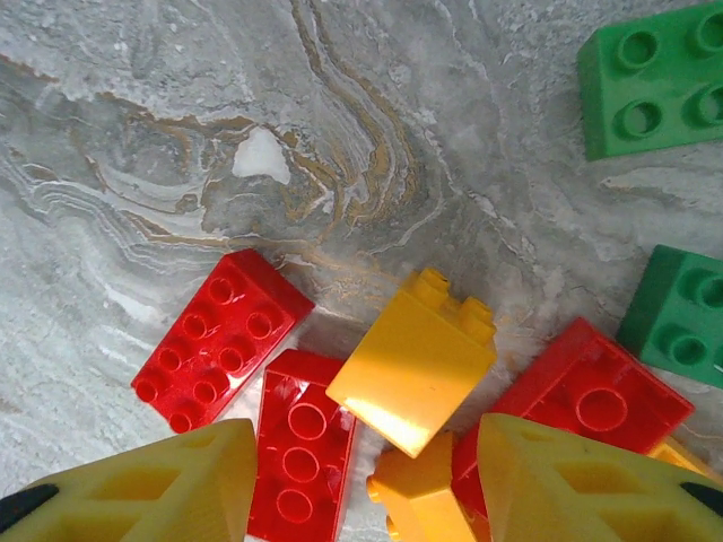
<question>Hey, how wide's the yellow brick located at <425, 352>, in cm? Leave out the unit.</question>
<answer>3.1</answer>
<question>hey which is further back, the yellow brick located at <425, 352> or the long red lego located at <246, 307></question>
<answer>long red lego</answer>
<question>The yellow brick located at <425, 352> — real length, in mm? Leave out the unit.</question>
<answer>46</answer>
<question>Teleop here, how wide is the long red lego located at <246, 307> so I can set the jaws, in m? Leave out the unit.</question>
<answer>0.030</answer>
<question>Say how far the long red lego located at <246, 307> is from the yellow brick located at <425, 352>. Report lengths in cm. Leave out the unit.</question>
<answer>5.9</answer>
